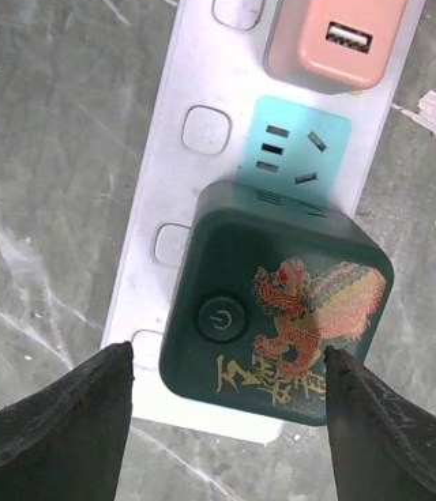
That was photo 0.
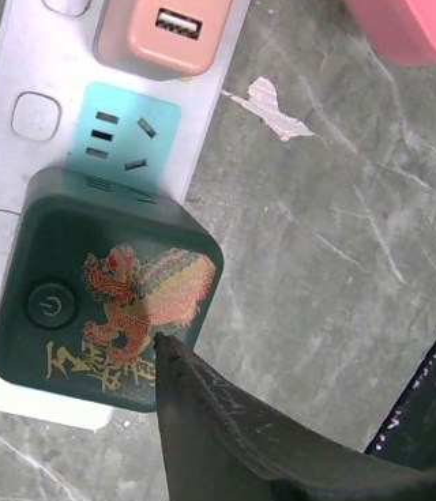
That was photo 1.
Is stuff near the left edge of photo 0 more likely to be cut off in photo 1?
yes
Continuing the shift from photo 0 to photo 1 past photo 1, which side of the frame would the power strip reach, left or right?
left
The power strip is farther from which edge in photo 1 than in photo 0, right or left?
right
